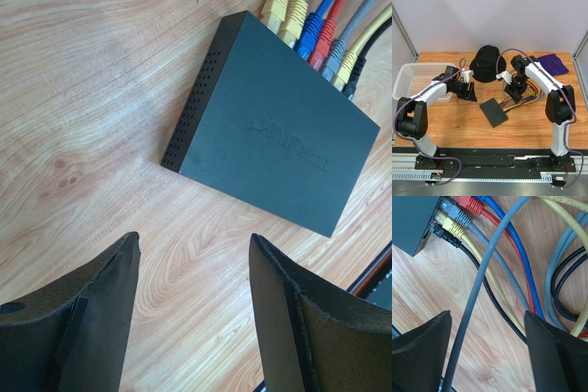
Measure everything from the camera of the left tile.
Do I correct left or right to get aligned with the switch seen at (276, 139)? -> Right.
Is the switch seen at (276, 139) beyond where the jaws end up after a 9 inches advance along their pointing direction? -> No.
